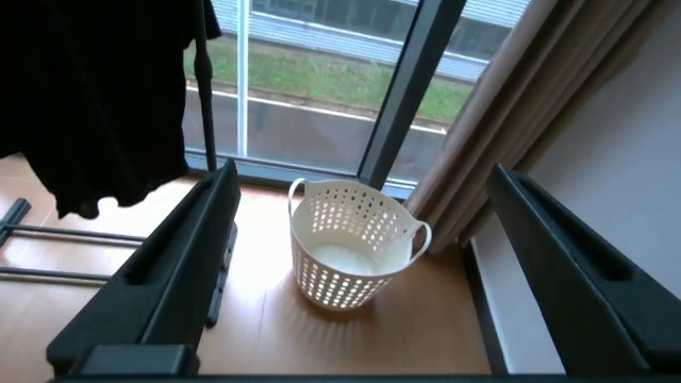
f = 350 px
From this vantage point, how far off is point [452, 262]? A rough figure will do.
Answer: 1.5m.
Tell me by how much point [408, 284] is farther from the camera than point [511, 142]. A rough figure will do.
Answer: 0.2m.
Say the depth of point [332, 320]. A rough figure will do.
Answer: 1.2m.
I need the actual distance from point [32, 292] to point [444, 306], not the on-screen one. A rough figure will do.
Answer: 1.4m.
If you measured from the camera, would point [32, 292] or point [444, 306] be closer?
Answer: Point [32, 292].
what depth is point [382, 310] at
A rough figure will do.
Answer: 1.3m.
Point [332, 320] to point [382, 310], how far? A rough figure will do.
Answer: 0.2m.
